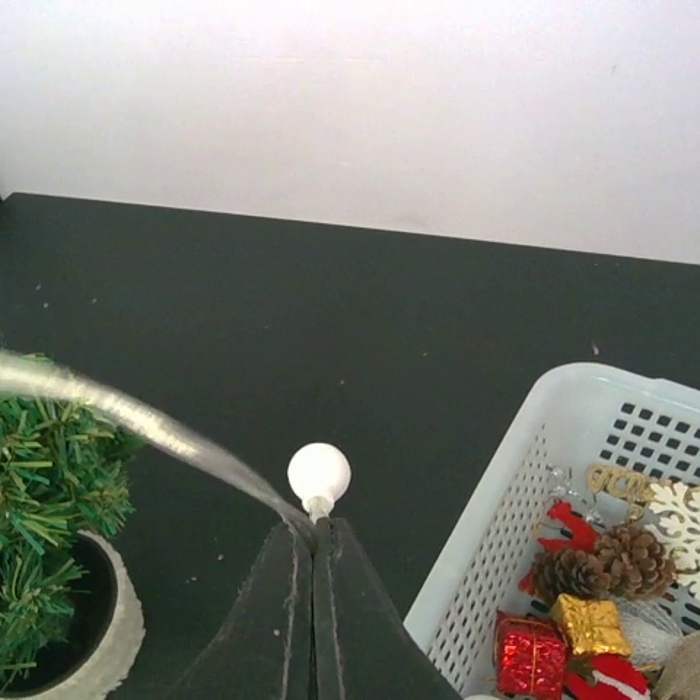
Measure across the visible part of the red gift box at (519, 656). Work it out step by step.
Actual size ~ 3.6 cm
Edge pixels: (495, 653), (564, 662)
Apparent size = sqrt((564 - 495)**2 + (662 - 653)**2) = 70 px
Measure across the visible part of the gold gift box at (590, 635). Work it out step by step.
Actual size ~ 2.9 cm
Edge pixels: (590, 601), (590, 655)
Apparent size = 655 - 601 = 54 px
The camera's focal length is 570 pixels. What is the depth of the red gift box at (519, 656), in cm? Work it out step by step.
Distance = focal length * actual size / apparent size = 570 * 3.6 / 70 = 29.3 cm
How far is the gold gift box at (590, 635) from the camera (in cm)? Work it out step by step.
Distance = focal length * actual size / apparent size = 570 * 2.9 / 54 = 30.6 cm
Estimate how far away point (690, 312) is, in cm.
52.4
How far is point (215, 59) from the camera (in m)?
0.584
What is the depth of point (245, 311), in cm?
60.1
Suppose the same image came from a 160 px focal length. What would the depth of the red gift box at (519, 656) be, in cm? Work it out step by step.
Distance = focal length * actual size / apparent size = 160 * 3.6 / 70 = 8.2 cm
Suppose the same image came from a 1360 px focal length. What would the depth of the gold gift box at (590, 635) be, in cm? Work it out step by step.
Distance = focal length * actual size / apparent size = 1360 * 2.9 / 54 = 73.0 cm
